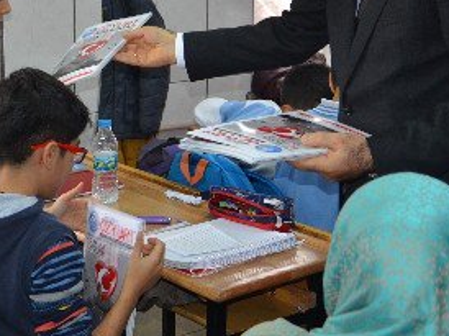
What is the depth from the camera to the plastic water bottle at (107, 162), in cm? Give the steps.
Opposite edges: (105, 118), (105, 204)
Actual size across the line of sight ≈ 26.2 cm
Apparent size = 204 - 118 = 86 px
Focal length ≈ 1010 px
Distance from the camera = focal length * actual size / apparent size = 1010 * 26.2 / 86 = 307.7 cm
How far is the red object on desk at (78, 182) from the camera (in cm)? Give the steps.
Opposite edges: (59, 189), (92, 186)
Actual size across the line of sight ≈ 10.3 cm
Apparent size = sqrt((92 - 59)^2 + (189 - 186)^2) = 33 px
Distance from the camera = focal length * actual size / apparent size = 1010 * 10.3 / 33 = 315.2 cm
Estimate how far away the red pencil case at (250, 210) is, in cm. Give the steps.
Opposite edges: (206, 201), (293, 218)
Actual size across the line of sight ≈ 24.5 cm
Apparent size = sqrt((293 - 206)^2 + (218 - 201)^2) = 89 px
Distance from the camera = focal length * actual size / apparent size = 1010 * 24.5 / 89 = 278.0 cm
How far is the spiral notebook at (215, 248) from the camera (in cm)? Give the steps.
Opposite edges: (164, 255), (295, 233)
Actual size across the line of sight ≈ 34.1 cm
Apparent size = sqrt((295 - 164)^2 + (255 - 233)^2) = 133 px
Distance from the camera = focal length * actual size / apparent size = 1010 * 34.1 / 133 = 259.0 cm
